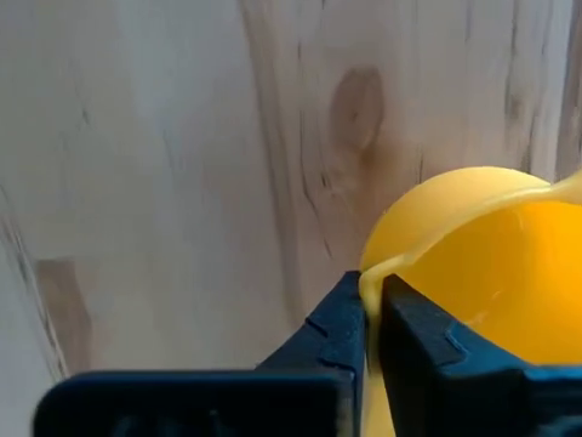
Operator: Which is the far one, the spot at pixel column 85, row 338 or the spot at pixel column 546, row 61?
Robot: The spot at pixel column 85, row 338.
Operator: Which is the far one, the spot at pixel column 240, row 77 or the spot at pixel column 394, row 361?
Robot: The spot at pixel column 240, row 77.
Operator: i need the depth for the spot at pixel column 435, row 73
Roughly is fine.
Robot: Roughly 12 cm.
